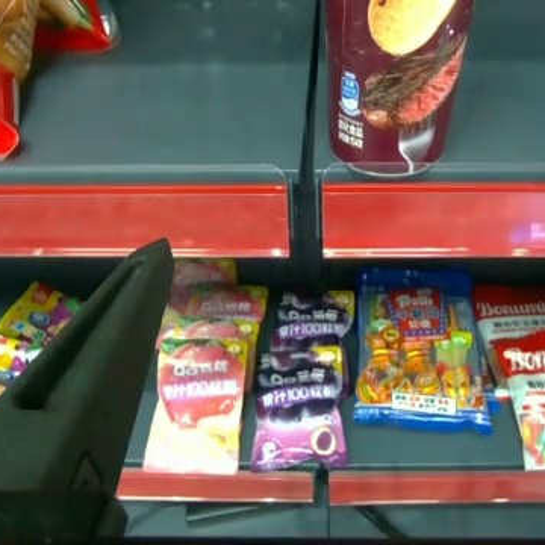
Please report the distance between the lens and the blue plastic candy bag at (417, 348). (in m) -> 0.616 m
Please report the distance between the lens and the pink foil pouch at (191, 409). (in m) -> 0.572 m
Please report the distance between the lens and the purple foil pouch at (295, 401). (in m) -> 0.585 m
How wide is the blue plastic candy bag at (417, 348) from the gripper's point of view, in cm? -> 14.5 cm
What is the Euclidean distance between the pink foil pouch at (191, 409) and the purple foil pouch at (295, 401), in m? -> 0.121 m
